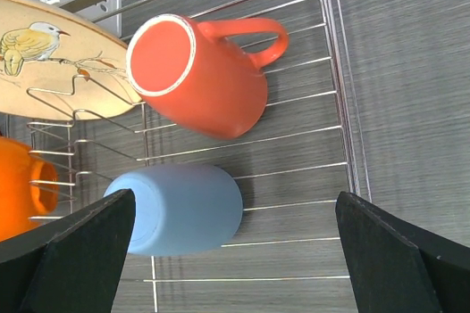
- Report the longest visible dimension of the glossy orange mug.
- Best guess, 12 centimetres.
- i need the depth for the bird-painted plate
- 28 centimetres.
- Set the gripper width for the glossy orange mug: how wide is it?
- I'd put it at 8 centimetres.
- How far does the glossy orange mug at (x=203, y=77) sit from the matte grey-blue cup at (x=184, y=206)?
- That's roughly 8 centimetres.
- How far from the camera would you say the glossy orange mug is?
- Maybe 23 centimetres.
